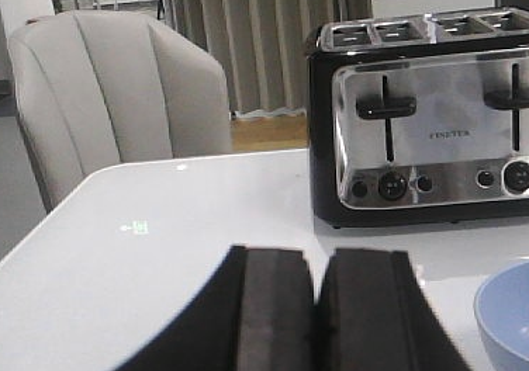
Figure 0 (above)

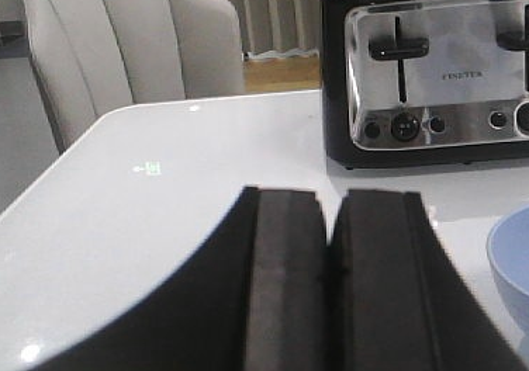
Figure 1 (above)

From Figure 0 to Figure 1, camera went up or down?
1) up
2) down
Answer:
2) down
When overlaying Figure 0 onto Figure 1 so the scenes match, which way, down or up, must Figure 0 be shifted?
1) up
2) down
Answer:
1) up
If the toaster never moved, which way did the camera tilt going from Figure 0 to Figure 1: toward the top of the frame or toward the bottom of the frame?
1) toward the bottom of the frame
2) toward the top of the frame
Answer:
1) toward the bottom of the frame
